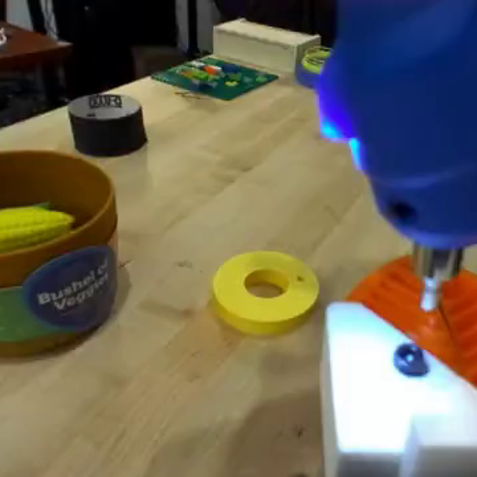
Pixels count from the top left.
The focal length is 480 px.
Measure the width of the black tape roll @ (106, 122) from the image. 8.2 centimetres.
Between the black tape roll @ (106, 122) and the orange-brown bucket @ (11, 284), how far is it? 32.8 centimetres.
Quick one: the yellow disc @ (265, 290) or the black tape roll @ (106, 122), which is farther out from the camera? The black tape roll.
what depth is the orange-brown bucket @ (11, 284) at 28.7 centimetres.
